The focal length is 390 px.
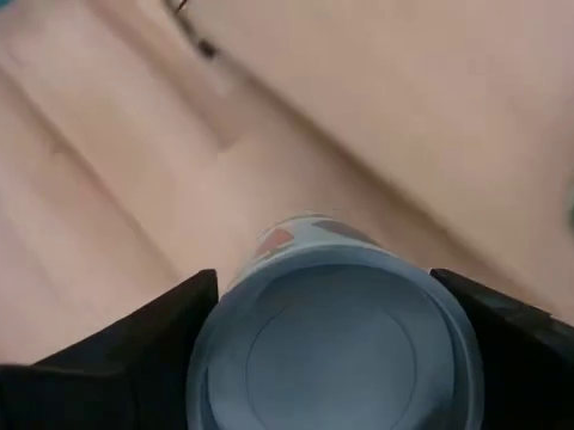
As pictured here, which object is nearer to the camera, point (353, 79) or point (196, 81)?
point (353, 79)

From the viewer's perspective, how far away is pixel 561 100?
189 mm

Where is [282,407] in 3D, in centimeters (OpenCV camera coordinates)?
(-0.1, 4.7, 9.4)

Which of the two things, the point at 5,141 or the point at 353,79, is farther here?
the point at 5,141

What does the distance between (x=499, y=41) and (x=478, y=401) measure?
17.8 centimetres

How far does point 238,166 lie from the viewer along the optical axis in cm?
24.2

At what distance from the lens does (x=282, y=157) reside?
0.788 feet

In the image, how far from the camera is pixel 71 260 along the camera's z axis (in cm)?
24.9

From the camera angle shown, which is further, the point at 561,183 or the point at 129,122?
the point at 129,122

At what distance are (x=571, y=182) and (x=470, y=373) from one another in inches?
6.01

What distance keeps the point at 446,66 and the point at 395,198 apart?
0.079 metres

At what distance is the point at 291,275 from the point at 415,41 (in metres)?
0.156

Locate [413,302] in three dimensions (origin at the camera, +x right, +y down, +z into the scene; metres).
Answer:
(0.031, 0.021, 0.093)

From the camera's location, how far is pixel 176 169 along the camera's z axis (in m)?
0.244

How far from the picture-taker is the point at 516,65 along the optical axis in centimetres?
19.0

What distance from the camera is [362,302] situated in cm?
9.4

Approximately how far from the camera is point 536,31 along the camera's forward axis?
0.190 meters
